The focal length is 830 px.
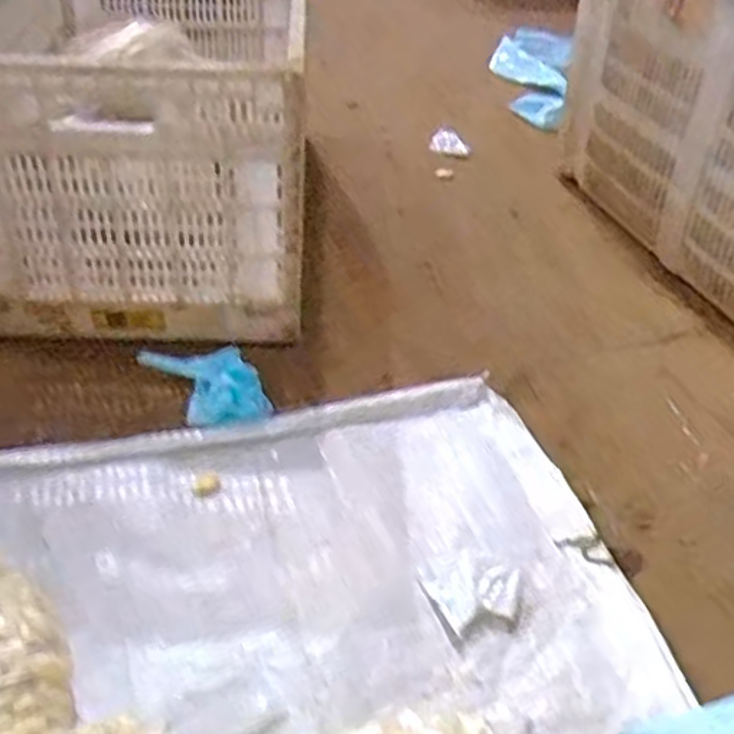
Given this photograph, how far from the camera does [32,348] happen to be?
87.6 cm

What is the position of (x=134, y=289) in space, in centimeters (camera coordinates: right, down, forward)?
(-25.0, -8.4, 88.4)

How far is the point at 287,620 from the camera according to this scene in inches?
25.58

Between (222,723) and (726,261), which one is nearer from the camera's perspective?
(222,723)

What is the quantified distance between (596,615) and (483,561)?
9.5 centimetres

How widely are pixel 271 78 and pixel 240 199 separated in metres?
0.147

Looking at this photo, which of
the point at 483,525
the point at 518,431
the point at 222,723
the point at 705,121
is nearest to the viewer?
the point at 222,723

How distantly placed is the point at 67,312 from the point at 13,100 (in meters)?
0.240

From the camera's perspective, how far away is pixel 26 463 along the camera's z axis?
29.05 inches

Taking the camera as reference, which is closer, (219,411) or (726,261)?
(219,411)

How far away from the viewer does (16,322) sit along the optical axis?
853mm

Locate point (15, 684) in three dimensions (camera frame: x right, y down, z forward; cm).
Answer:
(-23.2, 20.9, 54.8)

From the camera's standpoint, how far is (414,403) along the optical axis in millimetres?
840

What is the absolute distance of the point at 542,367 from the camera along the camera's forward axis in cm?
91.1

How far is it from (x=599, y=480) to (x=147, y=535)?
1.343ft

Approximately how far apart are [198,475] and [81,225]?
0.897 ft

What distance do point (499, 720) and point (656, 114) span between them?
0.721 metres

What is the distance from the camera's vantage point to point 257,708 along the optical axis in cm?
59.3

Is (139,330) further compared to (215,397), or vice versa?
(139,330)

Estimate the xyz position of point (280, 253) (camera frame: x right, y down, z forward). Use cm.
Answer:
(-8.7, -11.4, 82.4)

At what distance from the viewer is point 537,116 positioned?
141.7 cm

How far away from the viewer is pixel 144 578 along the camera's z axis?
2.186ft

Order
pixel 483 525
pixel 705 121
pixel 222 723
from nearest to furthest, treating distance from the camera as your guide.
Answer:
pixel 222 723 → pixel 483 525 → pixel 705 121
